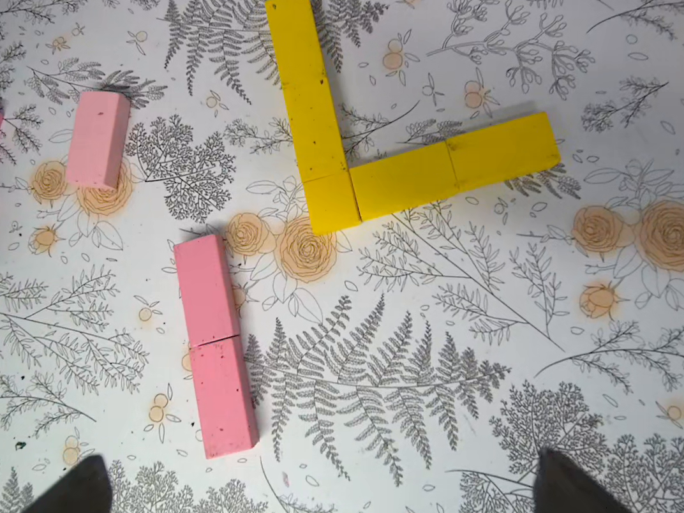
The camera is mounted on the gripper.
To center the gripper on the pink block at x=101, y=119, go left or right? left
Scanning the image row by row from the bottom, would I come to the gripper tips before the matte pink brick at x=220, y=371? yes
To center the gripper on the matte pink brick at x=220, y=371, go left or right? left
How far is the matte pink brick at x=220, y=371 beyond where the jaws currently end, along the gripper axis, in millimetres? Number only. 134
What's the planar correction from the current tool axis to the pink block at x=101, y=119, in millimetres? left by 149, up by 22
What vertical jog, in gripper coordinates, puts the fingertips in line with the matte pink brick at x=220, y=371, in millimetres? down by 98
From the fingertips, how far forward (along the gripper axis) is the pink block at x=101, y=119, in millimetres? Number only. 229
